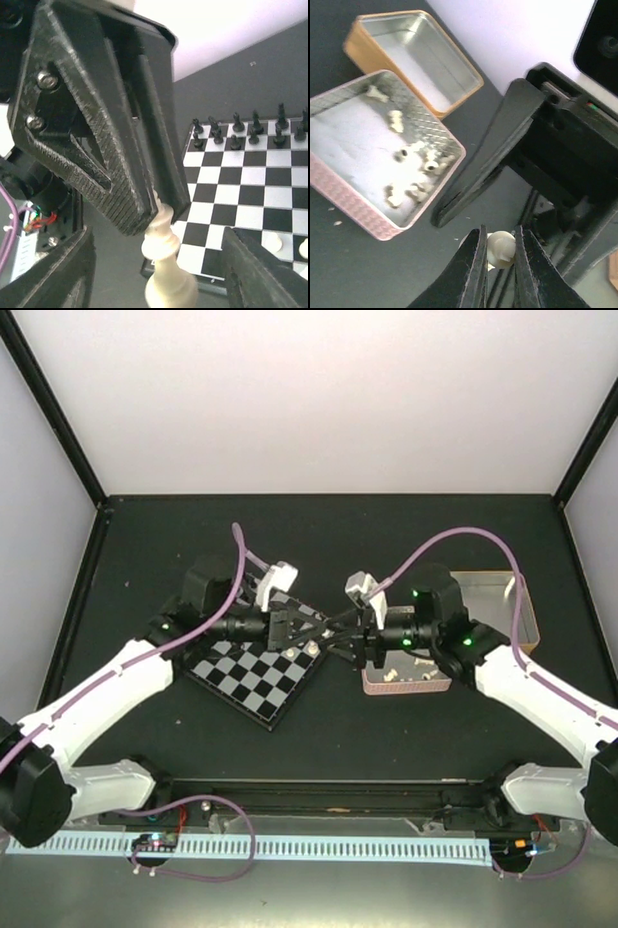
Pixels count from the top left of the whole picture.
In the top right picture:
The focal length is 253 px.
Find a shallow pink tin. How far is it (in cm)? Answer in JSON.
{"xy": [332, 186], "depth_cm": 26.4}
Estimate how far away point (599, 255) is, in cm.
10.3
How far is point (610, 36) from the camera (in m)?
0.097
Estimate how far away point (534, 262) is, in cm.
6.5
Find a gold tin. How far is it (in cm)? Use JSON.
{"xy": [355, 48], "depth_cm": 37.1}
